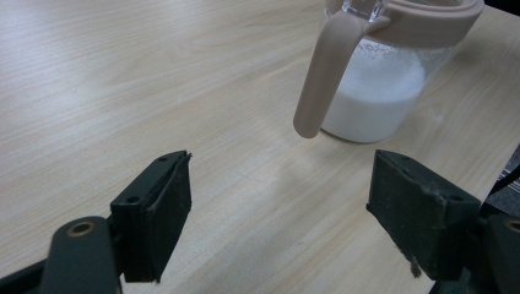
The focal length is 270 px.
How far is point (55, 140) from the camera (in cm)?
17.4
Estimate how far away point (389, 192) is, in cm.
8.6
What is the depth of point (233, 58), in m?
0.254
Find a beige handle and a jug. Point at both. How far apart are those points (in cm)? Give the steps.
Beige handle: pixel (345, 28), depth ≈ 12.0 cm
Jug: pixel (386, 39), depth ≈ 13.3 cm
Difference in the image plane ≈ 2.5 cm
Depth difference = 13.3 − 12.0 = 1.3 cm
Total distance = √(difference in the image plane² + depth difference²) = √(2.5² + 1.3²) = 2.8 cm
